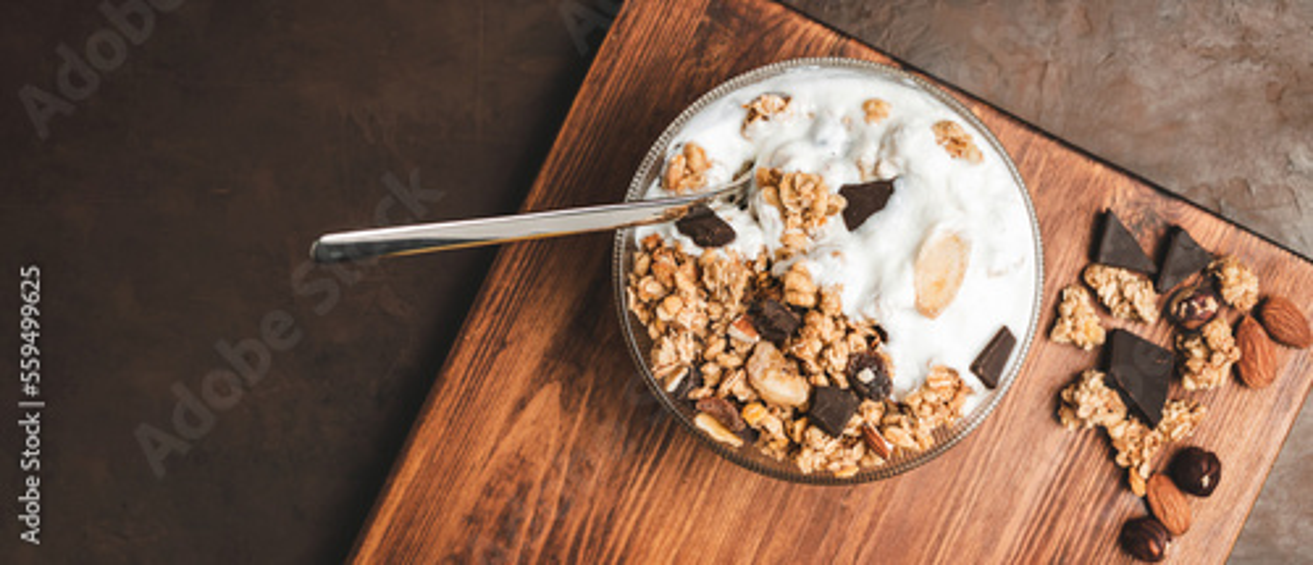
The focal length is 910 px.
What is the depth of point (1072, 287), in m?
0.347
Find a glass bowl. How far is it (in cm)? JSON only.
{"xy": [754, 453], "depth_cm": 30.0}
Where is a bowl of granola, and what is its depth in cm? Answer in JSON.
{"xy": [831, 274], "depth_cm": 27.0}
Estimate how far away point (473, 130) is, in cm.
40.9
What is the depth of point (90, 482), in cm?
41.0
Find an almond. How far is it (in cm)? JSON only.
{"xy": [941, 271], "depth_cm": 26.8}
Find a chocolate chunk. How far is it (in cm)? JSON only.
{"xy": [1140, 374], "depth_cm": 34.3}
